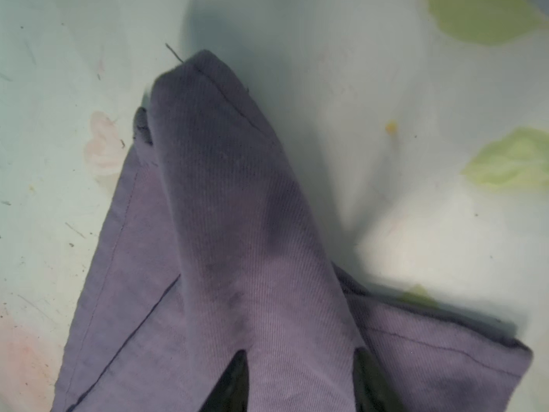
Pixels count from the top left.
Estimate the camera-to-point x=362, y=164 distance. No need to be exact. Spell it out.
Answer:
eleven centimetres
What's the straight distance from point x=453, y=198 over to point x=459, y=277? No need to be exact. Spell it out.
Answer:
four centimetres
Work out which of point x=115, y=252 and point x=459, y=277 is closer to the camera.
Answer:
point x=459, y=277
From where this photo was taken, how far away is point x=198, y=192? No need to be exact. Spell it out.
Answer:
eleven centimetres
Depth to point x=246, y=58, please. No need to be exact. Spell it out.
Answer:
twelve centimetres
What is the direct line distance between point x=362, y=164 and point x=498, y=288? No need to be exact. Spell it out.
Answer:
eight centimetres
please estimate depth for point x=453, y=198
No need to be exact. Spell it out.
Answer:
ten centimetres
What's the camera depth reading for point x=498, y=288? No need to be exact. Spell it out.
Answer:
eleven centimetres
